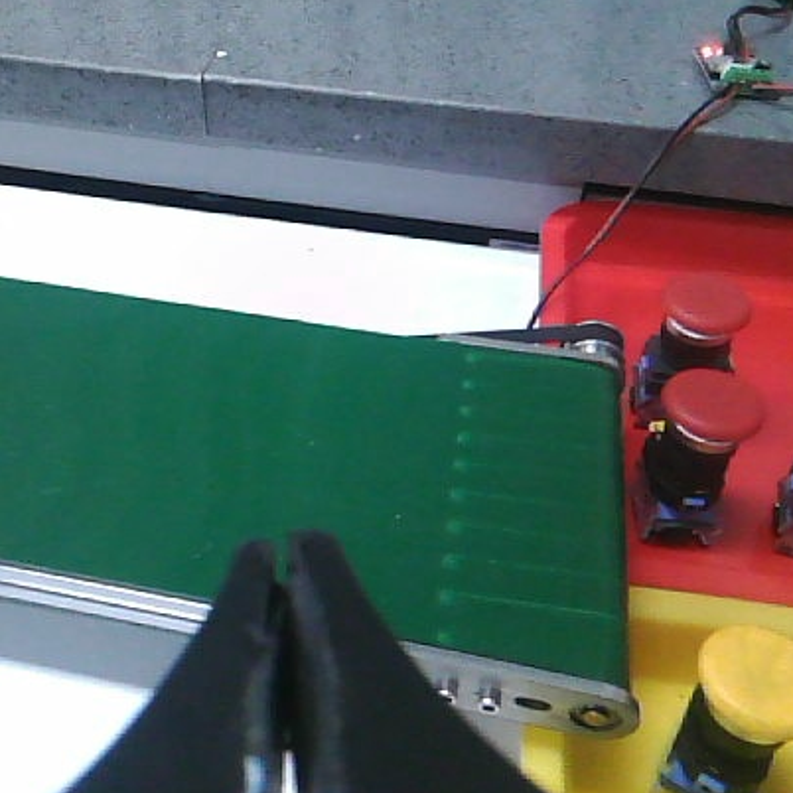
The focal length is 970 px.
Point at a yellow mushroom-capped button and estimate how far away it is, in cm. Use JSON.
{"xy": [762, 685], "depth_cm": 30.0}
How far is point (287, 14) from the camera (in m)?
0.60
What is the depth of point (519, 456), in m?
0.38
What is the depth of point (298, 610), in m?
0.09
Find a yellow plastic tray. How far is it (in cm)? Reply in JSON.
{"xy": [604, 780], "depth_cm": 35.5}
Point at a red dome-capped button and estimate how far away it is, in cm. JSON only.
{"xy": [713, 405], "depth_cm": 38.5}
